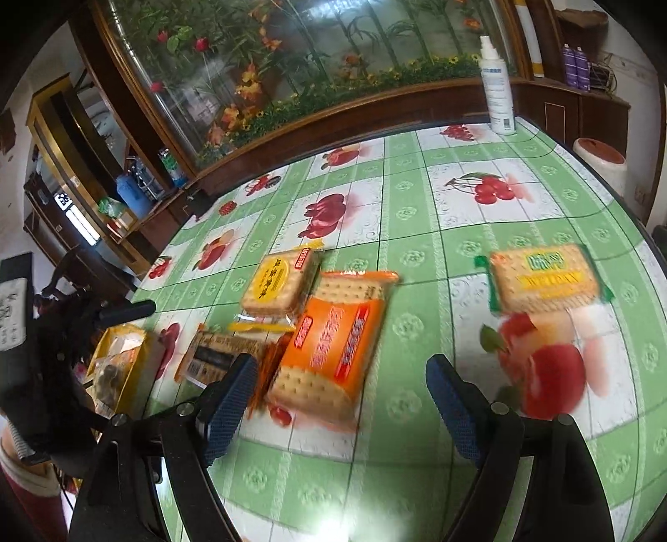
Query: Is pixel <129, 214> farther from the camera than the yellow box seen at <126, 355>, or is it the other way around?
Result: pixel <129, 214>
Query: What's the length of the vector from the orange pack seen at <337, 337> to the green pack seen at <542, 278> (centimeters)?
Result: 14.9
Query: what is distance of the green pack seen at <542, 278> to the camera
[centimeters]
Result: 13.4
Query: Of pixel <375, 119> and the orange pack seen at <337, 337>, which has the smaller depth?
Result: orange pack seen at <337, 337>
